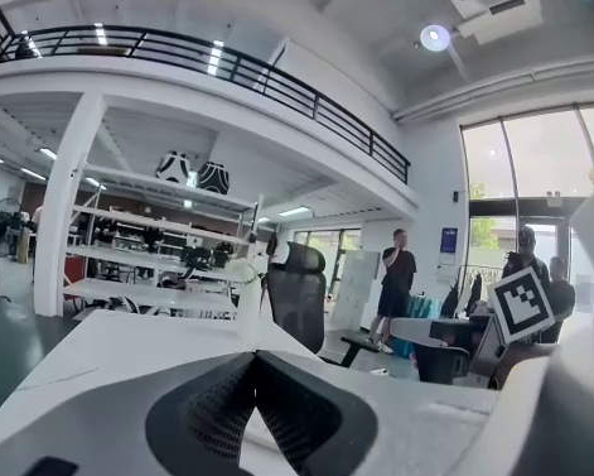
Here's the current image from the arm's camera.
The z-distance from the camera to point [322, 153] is 2.43m.
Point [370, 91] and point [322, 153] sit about 2.62m from each other.
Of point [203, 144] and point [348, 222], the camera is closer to point [203, 144].
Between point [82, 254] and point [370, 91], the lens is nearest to point [82, 254].
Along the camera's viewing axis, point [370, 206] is 4.31m out.
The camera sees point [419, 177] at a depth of 3.77m.
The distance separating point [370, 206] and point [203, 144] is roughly 3.58m.
